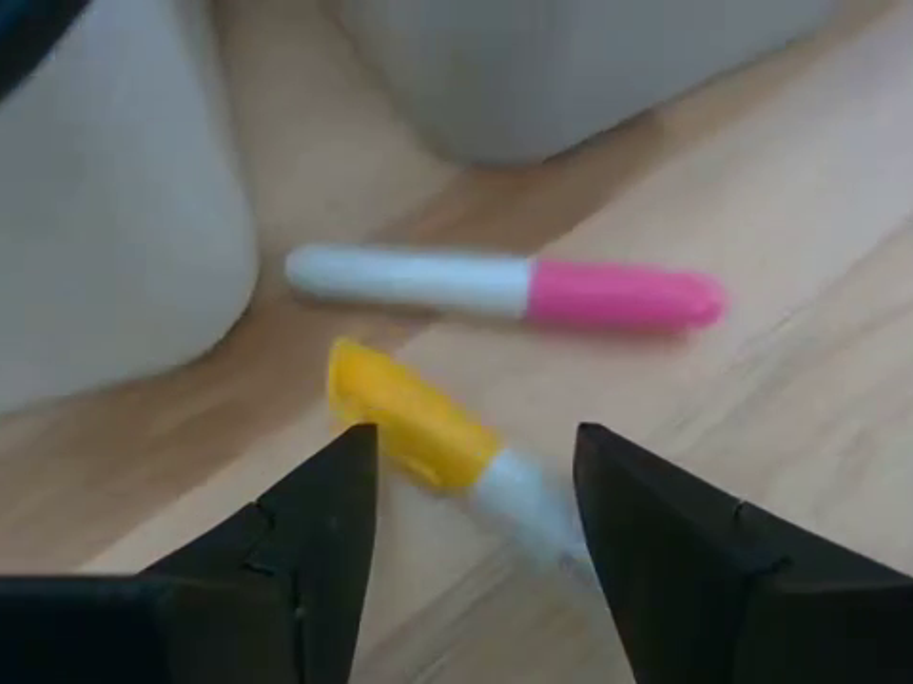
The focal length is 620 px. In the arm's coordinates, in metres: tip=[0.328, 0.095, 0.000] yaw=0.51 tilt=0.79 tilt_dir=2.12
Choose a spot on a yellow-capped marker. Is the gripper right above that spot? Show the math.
Yellow-capped marker: at (430, 434)
Where the gripper would land: (480, 464)
Error right in the picture: about -0.009 m
Error up in the picture: about 0.005 m
Picture right, in the arm's axes = (cos(yaw), sin(yaw)) = (cos(0.51), sin(0.51)) = (0.873, 0.488)
Picture up, in the arm's axes = (-sin(yaw), cos(yaw)) = (-0.488, 0.873)
Move = error right * picture right + error up * picture up = -0.009 * (0.873, 0.488) + 0.005 * (-0.488, 0.873) = (-0.010, 0.000) m
Goal = tip + move = (0.328, 0.095) + (-0.010, 0.000) = (0.318, 0.095) m
Distance to move = sqrt((-0.010)^2 + 0.000^2) = 0.010 m
Lined up (within 0.02 m)? 0.010 < 0.02, so yes
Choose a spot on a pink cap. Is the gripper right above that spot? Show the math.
Pink cap: at (626, 295)
Where the gripper would land: (480, 464)
Error right in the picture: about 0.031 m
Error up in the picture: about 0.033 m
Picture right, in the arm's axes = (cos(yaw), sin(yaw)) = (cos(0.51), sin(0.51)) = (0.873, 0.488)
Picture up, in the arm's axes = (-sin(yaw), cos(yaw)) = (-0.488, 0.873)
Move = error right * picture right + error up * picture up = 0.031 * (0.873, 0.488) + 0.033 * (-0.488, 0.873) = (0.011, 0.044) m
Goal = tip + move = (0.328, 0.095) + (0.011, 0.044) = (0.339, 0.139) m
Distance to move = sqrt(0.011^2 + 0.044^2) = 0.045 m
Lined up (within 0.02 m)? 0.045 >= 0.02, so no
